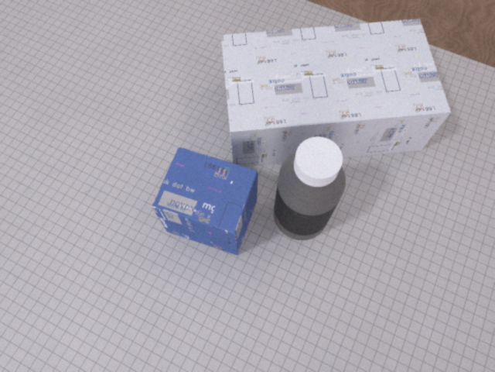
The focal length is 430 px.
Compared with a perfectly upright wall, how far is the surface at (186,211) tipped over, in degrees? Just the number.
89

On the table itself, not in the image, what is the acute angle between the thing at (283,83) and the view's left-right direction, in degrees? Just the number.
6

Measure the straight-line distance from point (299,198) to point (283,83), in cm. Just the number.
10.8

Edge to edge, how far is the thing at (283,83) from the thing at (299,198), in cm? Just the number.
2.6

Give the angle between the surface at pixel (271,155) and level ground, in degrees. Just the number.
90

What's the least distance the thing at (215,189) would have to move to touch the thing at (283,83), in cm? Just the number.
2.4

